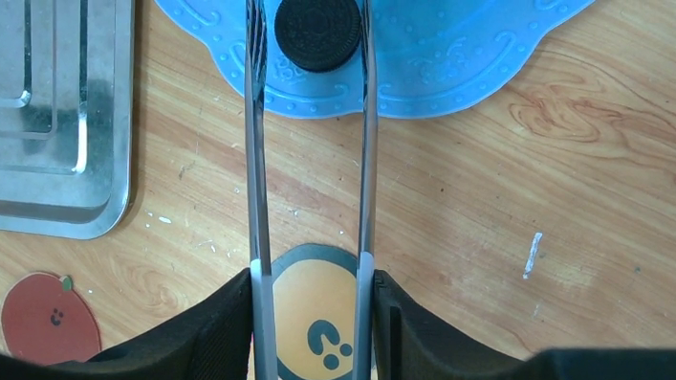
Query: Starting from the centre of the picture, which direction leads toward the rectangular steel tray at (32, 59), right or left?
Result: left
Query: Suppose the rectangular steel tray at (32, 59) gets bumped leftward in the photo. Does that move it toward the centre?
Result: no
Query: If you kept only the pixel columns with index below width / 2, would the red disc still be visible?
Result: yes
